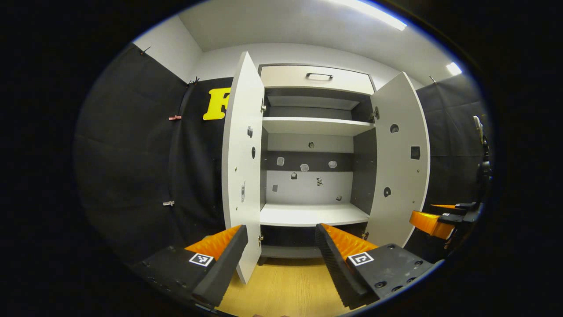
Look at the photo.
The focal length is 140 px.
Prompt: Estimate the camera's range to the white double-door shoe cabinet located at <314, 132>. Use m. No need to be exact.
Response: Roughly 0.70 metres.

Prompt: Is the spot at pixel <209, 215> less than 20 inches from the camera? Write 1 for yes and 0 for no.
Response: 0

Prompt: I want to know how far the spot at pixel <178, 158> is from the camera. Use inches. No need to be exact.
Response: Roughly 33 inches.

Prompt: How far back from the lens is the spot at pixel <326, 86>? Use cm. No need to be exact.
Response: Roughly 49 centimetres.

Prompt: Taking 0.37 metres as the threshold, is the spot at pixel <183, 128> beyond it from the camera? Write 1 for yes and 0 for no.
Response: 1

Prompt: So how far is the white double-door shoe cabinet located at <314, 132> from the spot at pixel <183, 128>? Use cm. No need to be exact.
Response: Roughly 94 centimetres.

